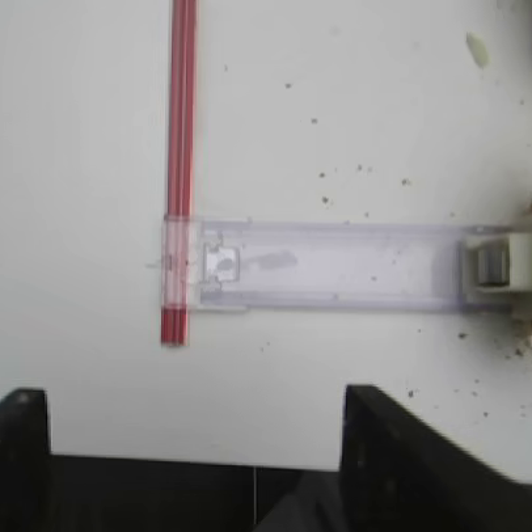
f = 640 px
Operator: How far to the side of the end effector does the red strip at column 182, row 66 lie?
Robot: Left 0.1 inches
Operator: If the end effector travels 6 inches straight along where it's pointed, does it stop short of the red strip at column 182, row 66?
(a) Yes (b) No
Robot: a
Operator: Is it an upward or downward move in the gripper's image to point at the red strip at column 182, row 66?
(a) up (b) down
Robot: a
